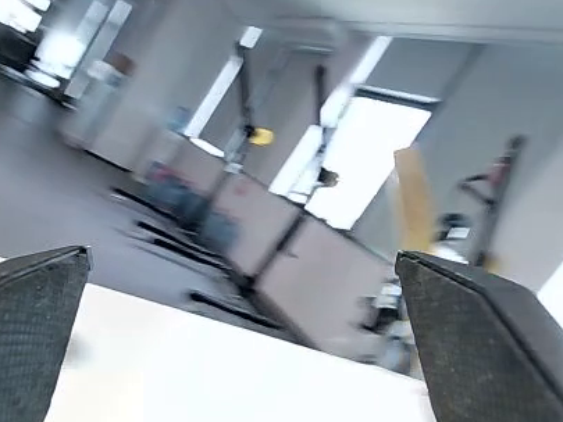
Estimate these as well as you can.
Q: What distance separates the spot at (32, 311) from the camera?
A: 0.07 m.
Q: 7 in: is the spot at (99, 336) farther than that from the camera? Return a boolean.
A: True
